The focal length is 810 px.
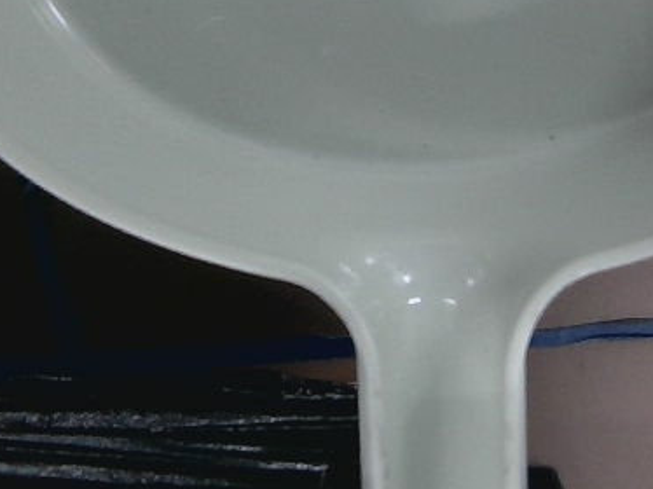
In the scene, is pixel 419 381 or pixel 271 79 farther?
pixel 271 79

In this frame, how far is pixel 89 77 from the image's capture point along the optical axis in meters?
0.194

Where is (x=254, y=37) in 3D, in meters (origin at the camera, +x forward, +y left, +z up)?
(0.205, 0.018, 0.052)

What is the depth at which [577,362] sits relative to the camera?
26.6 cm

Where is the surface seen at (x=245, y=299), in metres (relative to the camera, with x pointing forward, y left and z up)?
(0.262, 0.026, -0.017)

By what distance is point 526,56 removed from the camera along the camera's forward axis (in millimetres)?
205

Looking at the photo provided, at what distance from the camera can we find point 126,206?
159 millimetres

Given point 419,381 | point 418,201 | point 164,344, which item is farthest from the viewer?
point 164,344

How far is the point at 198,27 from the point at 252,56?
1.5cm

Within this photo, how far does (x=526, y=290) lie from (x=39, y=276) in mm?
167

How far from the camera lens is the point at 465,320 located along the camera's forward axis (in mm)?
160

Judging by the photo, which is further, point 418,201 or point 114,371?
point 114,371

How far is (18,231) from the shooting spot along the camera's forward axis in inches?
10.07

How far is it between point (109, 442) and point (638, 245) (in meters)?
0.163

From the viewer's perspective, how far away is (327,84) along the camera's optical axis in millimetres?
208

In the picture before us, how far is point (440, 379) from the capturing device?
6.19 inches

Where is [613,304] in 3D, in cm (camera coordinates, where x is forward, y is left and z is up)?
(25.8, -9.3, -2.0)

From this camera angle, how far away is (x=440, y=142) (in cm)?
20.8

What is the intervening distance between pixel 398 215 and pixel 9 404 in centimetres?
14.6

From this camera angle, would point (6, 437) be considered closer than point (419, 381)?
No

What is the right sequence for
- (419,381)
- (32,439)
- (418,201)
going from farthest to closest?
1. (32,439)
2. (418,201)
3. (419,381)

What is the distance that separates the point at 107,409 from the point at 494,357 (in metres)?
0.142
